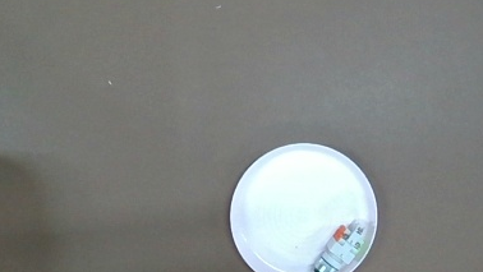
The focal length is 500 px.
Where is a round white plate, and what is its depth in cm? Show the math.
Pixel: (302, 192)
Opposite edges: (230, 216), (376, 216)
Size in pixels = 376 - 230 = 146 px
Physical size ~ 18.3 cm
Distance = focal length * physical size / size in pixels = 500 * 18.3 / 146 = 62.7 cm
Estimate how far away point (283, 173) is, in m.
0.628
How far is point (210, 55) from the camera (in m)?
0.623
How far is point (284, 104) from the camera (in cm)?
62.7
